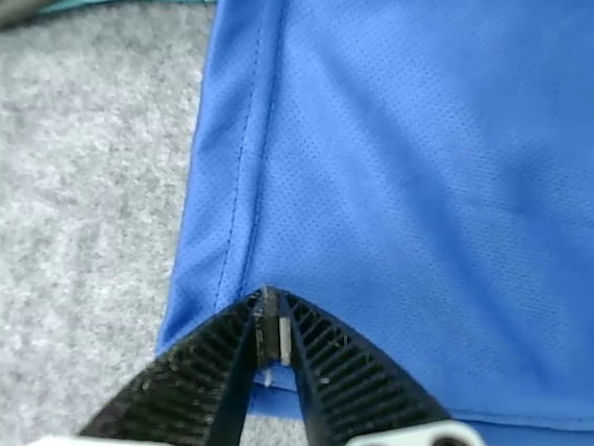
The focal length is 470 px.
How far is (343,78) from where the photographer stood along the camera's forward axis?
0.436 ft

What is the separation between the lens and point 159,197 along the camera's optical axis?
0.132m

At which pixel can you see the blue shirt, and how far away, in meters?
(424, 189), 0.134 meters

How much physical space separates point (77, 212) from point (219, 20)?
6.5 cm

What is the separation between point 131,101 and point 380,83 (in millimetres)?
69

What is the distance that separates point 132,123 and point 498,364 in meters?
0.124

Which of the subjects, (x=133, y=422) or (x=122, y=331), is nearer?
(x=133, y=422)

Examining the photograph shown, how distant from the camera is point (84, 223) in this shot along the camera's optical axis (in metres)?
0.132

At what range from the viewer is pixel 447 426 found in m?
0.077

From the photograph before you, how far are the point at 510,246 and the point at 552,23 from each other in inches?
2.53

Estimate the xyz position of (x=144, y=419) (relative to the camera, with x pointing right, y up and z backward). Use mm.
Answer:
(-26, -34, -82)

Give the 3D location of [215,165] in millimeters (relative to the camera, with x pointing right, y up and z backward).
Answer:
(-22, 16, -130)

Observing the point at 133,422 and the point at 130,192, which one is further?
the point at 130,192

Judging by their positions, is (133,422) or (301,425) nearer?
(133,422)

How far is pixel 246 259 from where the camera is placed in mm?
131

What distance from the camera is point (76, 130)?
131 millimetres

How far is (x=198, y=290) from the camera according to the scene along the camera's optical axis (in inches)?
5.06

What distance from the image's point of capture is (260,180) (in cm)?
13.2
